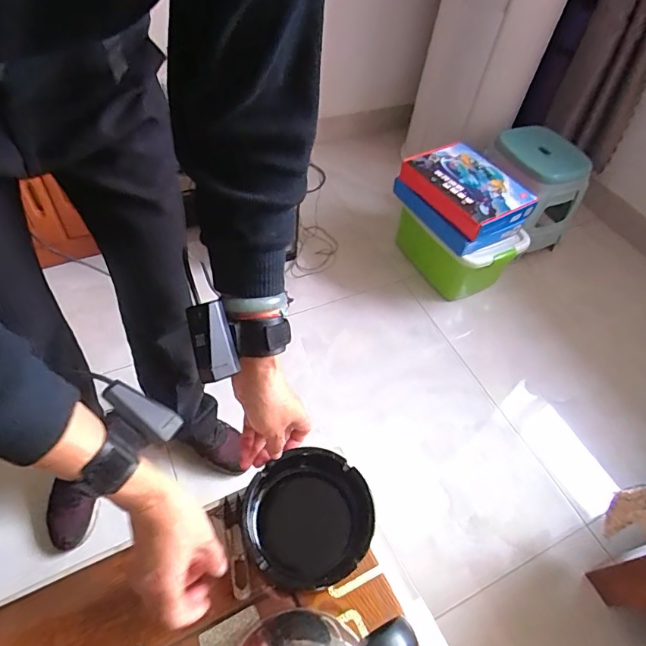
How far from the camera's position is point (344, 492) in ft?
1.697

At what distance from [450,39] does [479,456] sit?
1.274m

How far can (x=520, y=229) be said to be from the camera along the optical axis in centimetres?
128.0

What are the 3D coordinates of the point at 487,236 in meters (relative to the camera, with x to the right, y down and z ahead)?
(0.434, -0.228, 1.200)

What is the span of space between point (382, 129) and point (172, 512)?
1.729m

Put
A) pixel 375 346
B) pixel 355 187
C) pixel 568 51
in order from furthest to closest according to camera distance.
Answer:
pixel 355 187 > pixel 568 51 > pixel 375 346

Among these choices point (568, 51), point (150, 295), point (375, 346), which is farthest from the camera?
point (568, 51)

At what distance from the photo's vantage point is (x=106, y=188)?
569 millimetres

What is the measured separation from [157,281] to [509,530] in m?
0.881

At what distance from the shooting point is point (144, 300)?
0.716 meters

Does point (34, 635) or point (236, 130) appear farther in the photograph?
point (34, 635)

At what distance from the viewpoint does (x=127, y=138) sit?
1.790 feet

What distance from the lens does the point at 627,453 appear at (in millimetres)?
1246

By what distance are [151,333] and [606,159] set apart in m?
1.618

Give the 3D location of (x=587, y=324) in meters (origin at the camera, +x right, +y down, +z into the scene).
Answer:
(0.816, 0.006, 1.397)

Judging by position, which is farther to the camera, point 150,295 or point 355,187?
point 355,187

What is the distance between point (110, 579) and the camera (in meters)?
0.459

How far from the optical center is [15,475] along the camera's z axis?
38.06 inches

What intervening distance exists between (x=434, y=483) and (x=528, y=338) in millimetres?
740

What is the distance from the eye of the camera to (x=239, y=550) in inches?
18.84

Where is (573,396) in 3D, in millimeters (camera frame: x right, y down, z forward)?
(762, 225, 1379)

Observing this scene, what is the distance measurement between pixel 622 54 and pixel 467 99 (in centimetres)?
45.8

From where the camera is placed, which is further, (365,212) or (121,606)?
(365,212)
